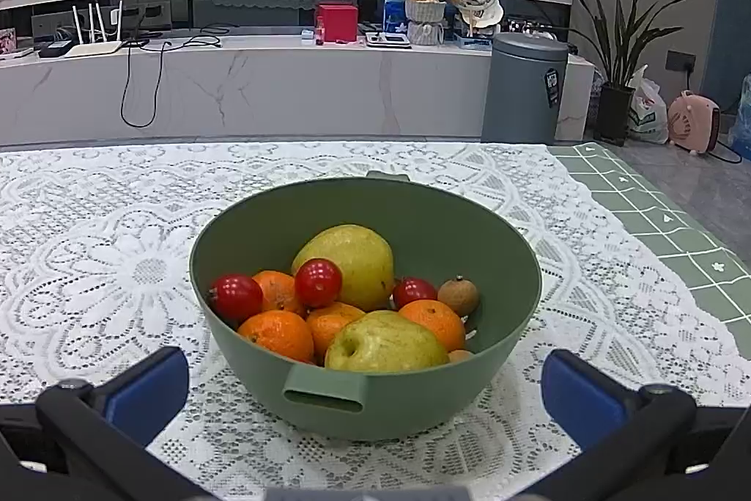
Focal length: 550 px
After a horizontal flip of the image, would the brown fruit at pixel [458, 292] sit on the right side of the tomato at pixel [320, 279]? Return JSON. -> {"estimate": "no"}
To drag a selection box from the center of the potted plant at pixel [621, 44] to the center of the tomato at pixel [320, 279] in top-origin pixel coordinates, would the y displacement be positive or negative? Return JSON. -> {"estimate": "positive"}
Measuring horizontal pixel position from the image's left edge, is the brown fruit at pixel [458, 292] farther from that edge than the potted plant? Return JSON. -> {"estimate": "no"}
Suppose you list the objects from nearest to farthest relative to the camera. Is the potted plant listed earlier than the brown fruit at pixel [458, 292]? Return JSON. -> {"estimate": "no"}
When the potted plant is spotted before the tomato at pixel [320, 279] during a straight side-to-side glance across the photo, toward which side, right or left, is the glance moving? Return JSON. -> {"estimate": "left"}
Ranking the objects by how close they appear to the image's bottom edge, closest first, does the tomato at pixel [320, 279] rank above the potted plant? Return JSON. -> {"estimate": "yes"}
